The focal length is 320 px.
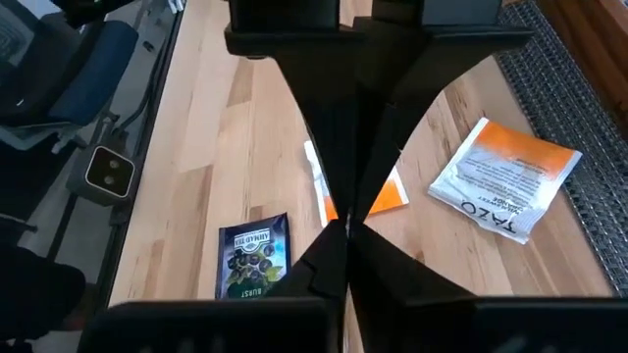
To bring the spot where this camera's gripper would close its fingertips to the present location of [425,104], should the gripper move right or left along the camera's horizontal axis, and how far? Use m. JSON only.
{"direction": "right", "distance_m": 0.021}

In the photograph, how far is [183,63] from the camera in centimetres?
42.3

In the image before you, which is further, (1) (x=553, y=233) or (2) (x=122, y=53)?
(2) (x=122, y=53)

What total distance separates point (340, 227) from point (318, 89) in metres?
0.04

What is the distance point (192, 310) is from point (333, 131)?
70 millimetres

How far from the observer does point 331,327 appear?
1.40 inches

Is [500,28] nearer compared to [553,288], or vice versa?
[500,28]

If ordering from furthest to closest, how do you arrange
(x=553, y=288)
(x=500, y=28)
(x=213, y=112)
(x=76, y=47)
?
(x=76, y=47), (x=213, y=112), (x=553, y=288), (x=500, y=28)

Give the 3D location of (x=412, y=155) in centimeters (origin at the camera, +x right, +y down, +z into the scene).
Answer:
(7.1, -1.7, 24.2)

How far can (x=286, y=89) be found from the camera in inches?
12.83

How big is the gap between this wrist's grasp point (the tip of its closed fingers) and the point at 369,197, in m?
0.01

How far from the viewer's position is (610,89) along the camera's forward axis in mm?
203

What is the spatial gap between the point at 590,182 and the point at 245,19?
221 millimetres

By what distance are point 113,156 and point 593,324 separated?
36.8cm

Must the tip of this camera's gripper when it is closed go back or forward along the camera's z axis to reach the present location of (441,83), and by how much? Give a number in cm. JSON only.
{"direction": "back", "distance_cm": 1.9}

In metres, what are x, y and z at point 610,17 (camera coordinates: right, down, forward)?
(0.174, -0.096, 0.190)

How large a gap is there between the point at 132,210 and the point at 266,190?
0.15 m

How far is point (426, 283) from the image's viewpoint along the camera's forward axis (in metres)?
0.06

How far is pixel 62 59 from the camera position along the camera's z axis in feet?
3.99

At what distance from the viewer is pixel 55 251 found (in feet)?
5.45

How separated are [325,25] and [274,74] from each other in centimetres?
28.5

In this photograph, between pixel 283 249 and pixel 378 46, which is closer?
pixel 378 46

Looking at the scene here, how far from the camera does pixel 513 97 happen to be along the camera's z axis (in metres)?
0.23

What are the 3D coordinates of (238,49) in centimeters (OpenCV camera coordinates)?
(-1.7, -2.8, 7.0)

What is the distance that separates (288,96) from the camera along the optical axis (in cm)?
32.0

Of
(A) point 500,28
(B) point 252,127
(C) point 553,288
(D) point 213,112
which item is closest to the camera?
(A) point 500,28

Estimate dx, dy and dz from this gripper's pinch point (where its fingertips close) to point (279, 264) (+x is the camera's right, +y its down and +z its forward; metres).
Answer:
(-0.040, 0.045, 0.126)
